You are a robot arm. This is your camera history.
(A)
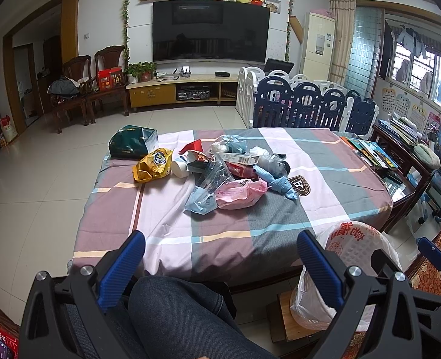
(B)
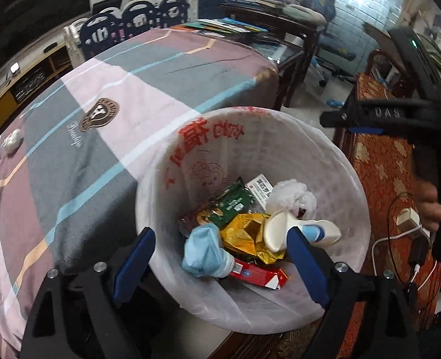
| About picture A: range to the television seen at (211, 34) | 7 feet |
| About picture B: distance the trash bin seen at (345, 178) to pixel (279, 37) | 3 feet |
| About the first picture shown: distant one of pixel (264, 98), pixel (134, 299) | Pixel (264, 98) |
